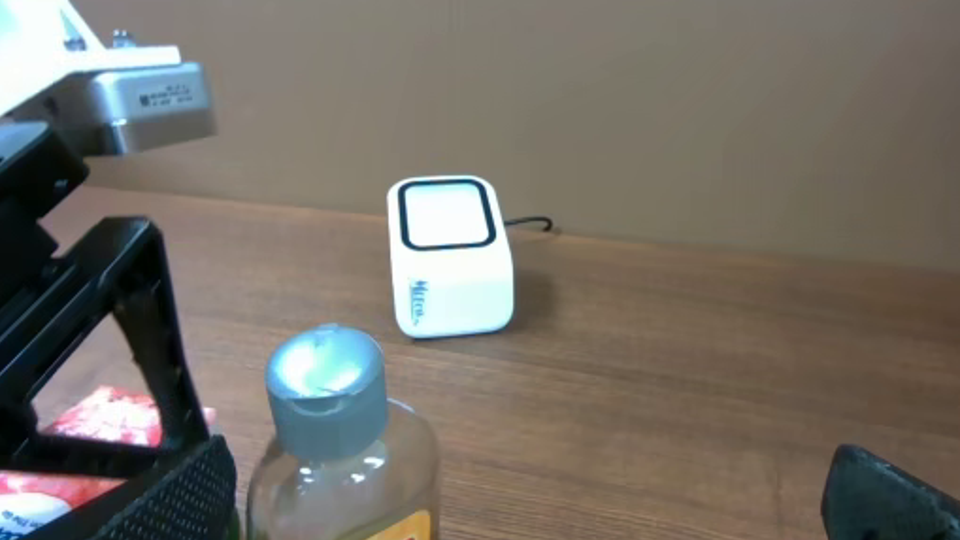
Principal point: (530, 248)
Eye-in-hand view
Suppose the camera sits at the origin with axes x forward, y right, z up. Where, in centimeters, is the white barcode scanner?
(46.4, -6.0, 0.0)

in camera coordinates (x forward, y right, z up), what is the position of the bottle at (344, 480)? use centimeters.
(16.8, -5.1, -6.4)

